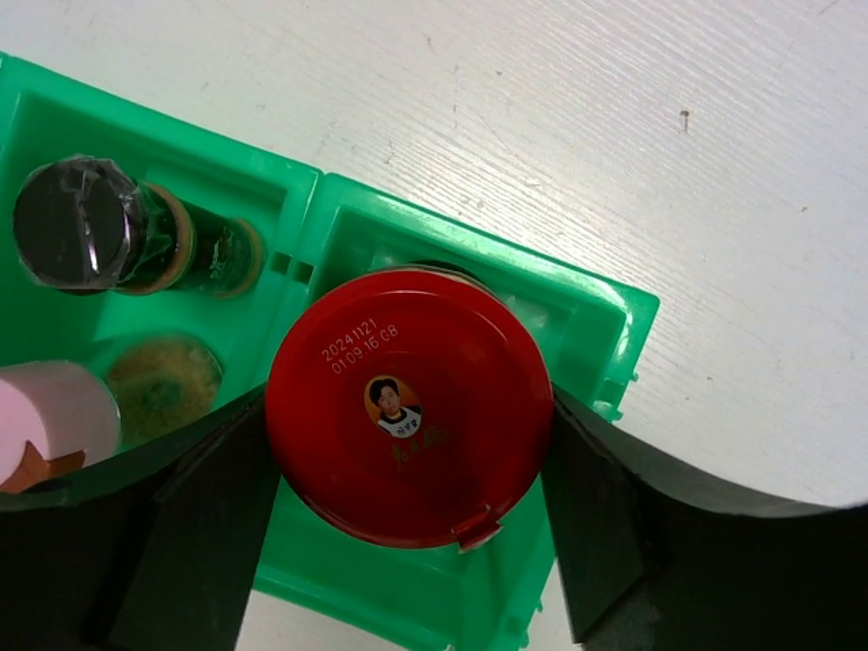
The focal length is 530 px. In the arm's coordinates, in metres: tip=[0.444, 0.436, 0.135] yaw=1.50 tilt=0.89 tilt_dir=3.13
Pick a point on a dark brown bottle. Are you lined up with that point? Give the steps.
Dark brown bottle: at (95, 229)
Where the gripper would land, going straight down: (411, 392)
Error right in the picture ≈ -0.094 m
Error up in the picture ≈ 0.047 m
Picture right, in the arm's axes = (cos(yaw), sin(yaw)) = (cos(1.50), sin(1.50)) = (0.071, 0.997)
Picture up, in the arm's axes = (-sin(yaw), cos(yaw)) = (-0.997, 0.071)
Move = error right · picture right + error up · picture up = -0.094 · (0.071, 0.997) + 0.047 · (-0.997, 0.071) = (-0.054, -0.090) m
Goal = tip + move = (0.444, 0.436) + (-0.054, -0.090) = (0.390, 0.346) m
Distance to move = √((-0.054)² + (-0.090)²) = 0.105 m
Lined up (within 0.02 m)? 0.105 ≥ 0.02, so no
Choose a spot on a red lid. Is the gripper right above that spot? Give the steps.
Red lid: at (408, 393)
Where the gripper would land, going straight down: (411, 392)
Error right in the picture ≈ 0.004 m
Error up in the picture ≈ 0.004 m
Picture right, in the arm's axes = (cos(yaw), sin(yaw)) = (cos(1.50), sin(1.50)) = (0.071, 0.997)
Picture up, in the arm's axes = (-sin(yaw), cos(yaw)) = (-0.997, 0.071)
Move = error right · picture right + error up · picture up = 0.004 · (0.071, 0.997) + 0.004 · (-0.997, 0.071) = (-0.004, 0.004) m
Goal = tip + move = (0.444, 0.436) + (-0.004, 0.004) = (0.440, 0.440) m
Distance to move = √((-0.004)² + 0.004²) = 0.006 m
Lined up (within 0.02 m)? 0.006 < 0.02, so yes
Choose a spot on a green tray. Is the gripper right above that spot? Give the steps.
Green tray: at (330, 229)
Where the gripper would land, going straight down: (411, 392)
Error right in the picture ≈ -0.031 m
Error up in the picture ≈ 0.052 m
Picture right, in the arm's axes = (cos(yaw), sin(yaw)) = (cos(1.50), sin(1.50)) = (0.071, 0.997)
Picture up, in the arm's axes = (-sin(yaw), cos(yaw)) = (-0.997, 0.071)
Move = error right · picture right + error up · picture up = -0.031 · (0.071, 0.997) + 0.052 · (-0.997, 0.071) = (-0.054, -0.027) m
Goal = tip + move = (0.444, 0.436) + (-0.054, -0.027) = (0.390, 0.409) m
Distance to move = √((-0.054)² + (-0.027)²) = 0.060 m
Lined up (within 0.02 m)? 0.060 ≥ 0.02, so no
